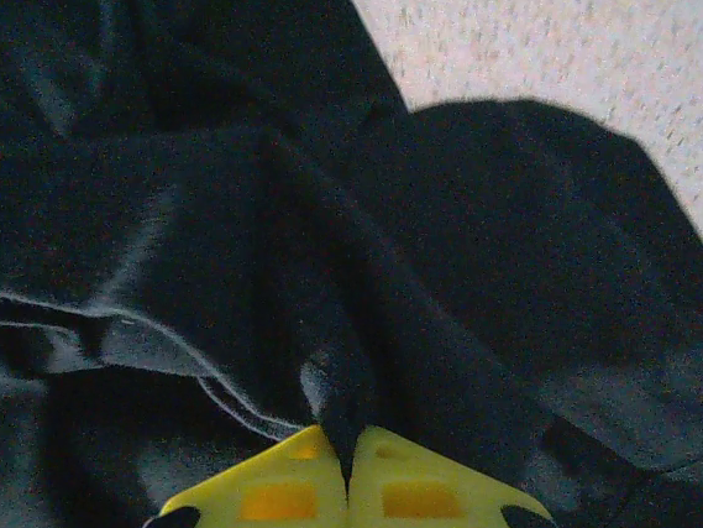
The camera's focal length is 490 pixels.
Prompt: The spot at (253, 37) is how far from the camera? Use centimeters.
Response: ~17.8 cm

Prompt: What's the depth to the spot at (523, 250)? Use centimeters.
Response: ~17.2 cm

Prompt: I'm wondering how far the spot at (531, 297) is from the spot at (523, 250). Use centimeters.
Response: ~1.7 cm

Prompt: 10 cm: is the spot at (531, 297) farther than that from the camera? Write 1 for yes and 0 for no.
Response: 1

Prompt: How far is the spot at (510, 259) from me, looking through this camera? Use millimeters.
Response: ~172 mm

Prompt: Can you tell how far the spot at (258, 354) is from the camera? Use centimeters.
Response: ~10.3 cm

